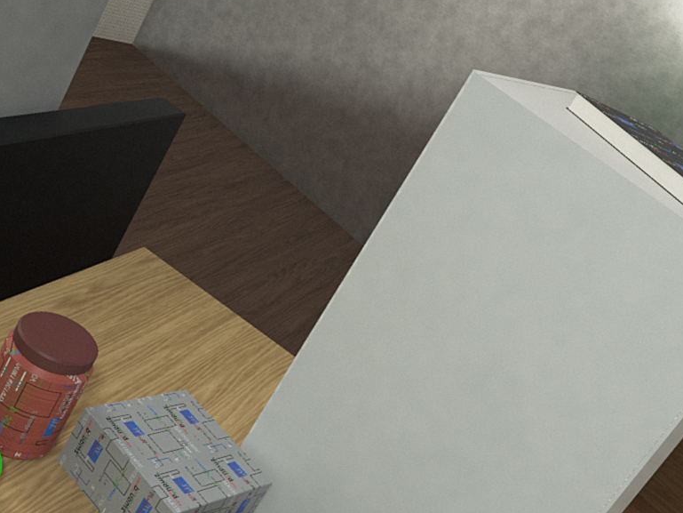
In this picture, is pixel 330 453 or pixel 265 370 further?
pixel 265 370

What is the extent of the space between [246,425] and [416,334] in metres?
0.335

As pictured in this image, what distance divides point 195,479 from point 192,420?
87mm

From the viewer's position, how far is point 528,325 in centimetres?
86.5

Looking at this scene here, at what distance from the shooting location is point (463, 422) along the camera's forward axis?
0.901m

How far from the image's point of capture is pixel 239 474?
3.210 feet

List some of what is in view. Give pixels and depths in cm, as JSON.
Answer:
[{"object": "jar", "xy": [36, 383], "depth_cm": 89.8}, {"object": "box", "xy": [161, 462], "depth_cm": 93.3}]

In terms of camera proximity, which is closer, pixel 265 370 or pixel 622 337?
pixel 622 337

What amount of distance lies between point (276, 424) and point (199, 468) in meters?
0.087

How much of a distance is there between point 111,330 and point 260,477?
0.306 meters

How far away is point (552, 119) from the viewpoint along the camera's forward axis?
2.866 feet

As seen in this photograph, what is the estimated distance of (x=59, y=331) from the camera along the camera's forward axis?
3.059 feet

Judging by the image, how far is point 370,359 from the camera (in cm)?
94.2

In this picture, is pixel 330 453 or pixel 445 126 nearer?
pixel 445 126

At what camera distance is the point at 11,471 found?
0.924 m

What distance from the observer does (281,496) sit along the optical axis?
3.284ft

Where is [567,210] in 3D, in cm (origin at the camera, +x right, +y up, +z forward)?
(18.0, 3.7, 84.2)

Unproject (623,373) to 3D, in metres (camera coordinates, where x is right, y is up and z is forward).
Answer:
(0.221, -0.092, 0.828)
